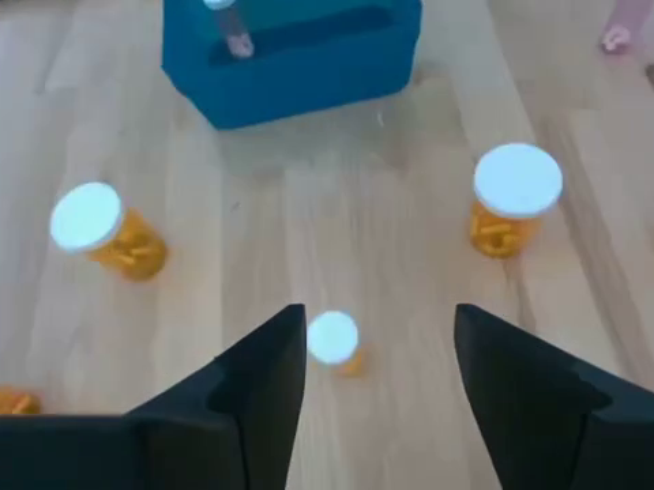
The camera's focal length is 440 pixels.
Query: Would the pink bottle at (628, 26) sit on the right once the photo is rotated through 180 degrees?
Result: no
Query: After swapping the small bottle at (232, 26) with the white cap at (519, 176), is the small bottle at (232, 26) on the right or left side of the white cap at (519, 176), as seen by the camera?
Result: right
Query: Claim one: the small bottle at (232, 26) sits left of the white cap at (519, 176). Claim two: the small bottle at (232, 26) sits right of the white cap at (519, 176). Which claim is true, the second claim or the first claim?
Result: the first claim
